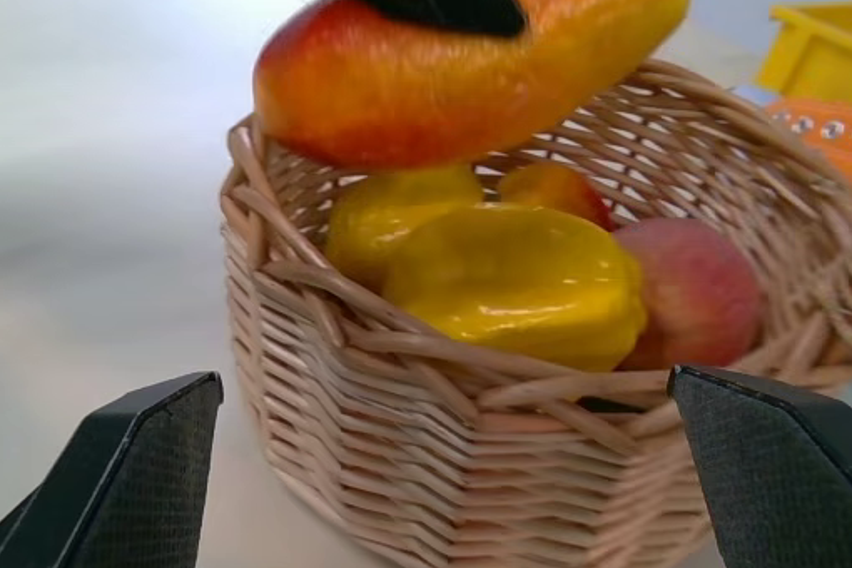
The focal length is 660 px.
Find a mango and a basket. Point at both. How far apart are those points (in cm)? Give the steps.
Mango: at (358, 89), depth ≈ 16.0 cm
Basket: at (503, 475), depth ≈ 15.9 cm
Gap in the image plane ≈ 10.0 cm
Depth gap = 16.0 - 15.9 = 0.1 cm
Distance = √(gap in the image plane² + depth gap²) = √(10.0² + 0.1²) = 10.0 cm
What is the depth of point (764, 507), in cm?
7.8
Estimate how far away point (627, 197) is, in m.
0.286
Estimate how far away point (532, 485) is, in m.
0.158
